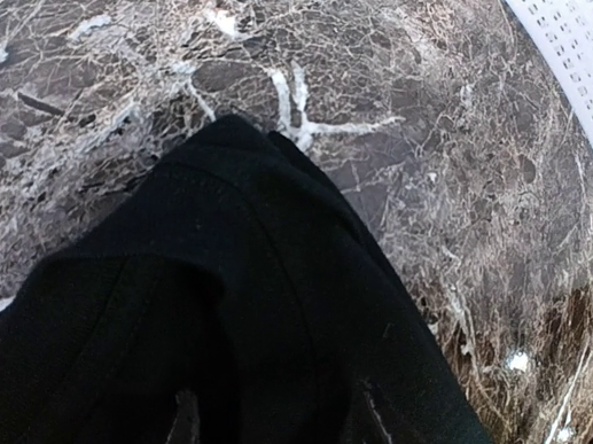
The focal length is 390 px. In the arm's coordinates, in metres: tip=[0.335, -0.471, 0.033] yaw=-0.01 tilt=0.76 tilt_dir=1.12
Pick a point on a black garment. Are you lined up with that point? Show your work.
Black garment: pixel (229, 322)
Where the gripper would land if lowered vertically: (262, 392)
Gap right in the image ≈ -0.009 m
Gap up in the image ≈ 0.021 m
Image right, in the arm's axes = (cos(yaw), sin(yaw)) = (cos(-0.01), sin(-0.01)) = (1.000, -0.010)
Image up, in the arm's axes = (-sin(yaw), cos(yaw)) = (0.010, 1.000)
Move = gap right * image right + gap up * image up = -0.009 * (1.000, -0.010) + 0.021 * (0.010, 1.000) = (-0.009, 0.021) m
Goal = tip + move = (0.335, -0.471) + (-0.009, 0.021) = (0.326, -0.450) m
Length of the move = sqrt((-0.009)^2 + 0.021^2) = 0.023 m
Lined up (within 0.02 m)? 0.023 >= 0.02, so no
